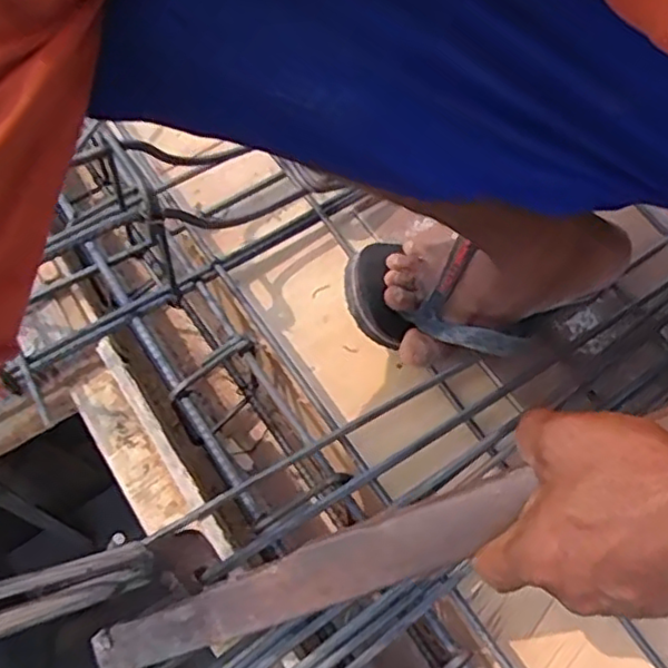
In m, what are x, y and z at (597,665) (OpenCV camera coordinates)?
(0.183, 0.226, 0.511)

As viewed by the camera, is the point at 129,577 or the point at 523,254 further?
the point at 523,254

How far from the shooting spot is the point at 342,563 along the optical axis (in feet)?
1.24

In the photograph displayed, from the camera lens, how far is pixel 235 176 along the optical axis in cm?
65.8

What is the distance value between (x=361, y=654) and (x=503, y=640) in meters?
0.12

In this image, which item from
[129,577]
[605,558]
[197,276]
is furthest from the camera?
[197,276]

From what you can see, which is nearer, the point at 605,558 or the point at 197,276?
the point at 605,558

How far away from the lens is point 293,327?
0.61 meters

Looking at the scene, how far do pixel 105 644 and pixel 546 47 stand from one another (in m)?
0.41

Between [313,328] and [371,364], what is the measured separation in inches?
2.30

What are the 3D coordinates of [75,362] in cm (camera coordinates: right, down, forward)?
(-20.5, 2.0, 56.8)

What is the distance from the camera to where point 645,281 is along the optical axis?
2.043 ft

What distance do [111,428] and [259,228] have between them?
0.22 metres

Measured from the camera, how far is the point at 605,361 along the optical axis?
561 millimetres

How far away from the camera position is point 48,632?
221.3cm

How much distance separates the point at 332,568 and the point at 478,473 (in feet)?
0.59

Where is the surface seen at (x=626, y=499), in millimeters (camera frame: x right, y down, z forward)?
(114, 63, 281)

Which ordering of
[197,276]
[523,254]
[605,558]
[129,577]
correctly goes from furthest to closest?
1. [197,276]
2. [523,254]
3. [129,577]
4. [605,558]

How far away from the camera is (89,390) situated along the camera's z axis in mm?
570

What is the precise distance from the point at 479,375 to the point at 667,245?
21.5 centimetres

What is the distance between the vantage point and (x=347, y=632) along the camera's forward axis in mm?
466

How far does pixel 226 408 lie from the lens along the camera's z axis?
2.340ft
